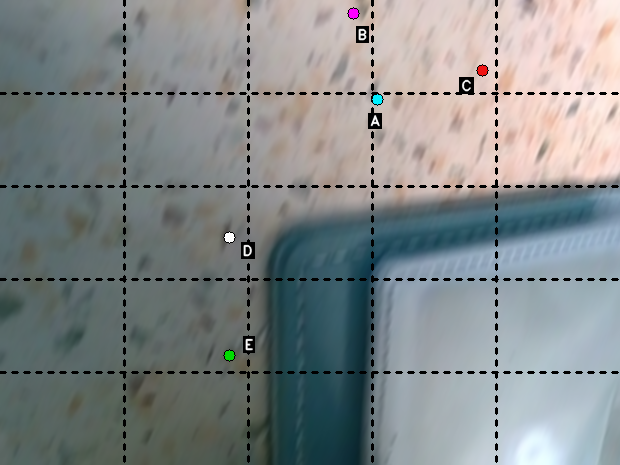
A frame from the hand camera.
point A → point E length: 3.7 cm
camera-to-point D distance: 7.5 cm
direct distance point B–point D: 3.0 cm
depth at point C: 8.8 cm
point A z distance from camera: 8.1 cm
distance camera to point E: 8.0 cm
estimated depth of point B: 7.6 cm
